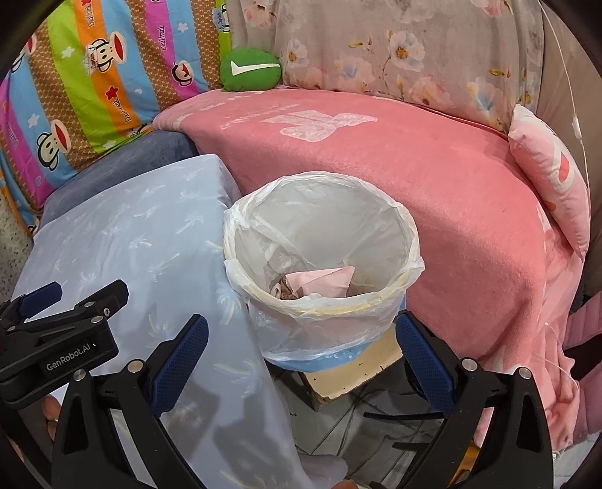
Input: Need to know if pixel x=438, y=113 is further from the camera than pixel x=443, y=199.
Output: Yes
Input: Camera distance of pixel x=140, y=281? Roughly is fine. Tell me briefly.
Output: 25 centimeters or so.
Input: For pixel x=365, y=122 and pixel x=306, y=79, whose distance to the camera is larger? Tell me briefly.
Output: pixel x=306, y=79
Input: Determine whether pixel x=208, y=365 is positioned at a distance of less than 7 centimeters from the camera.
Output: No
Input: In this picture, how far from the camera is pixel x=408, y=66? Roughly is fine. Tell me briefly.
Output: Estimated at 60 centimeters.
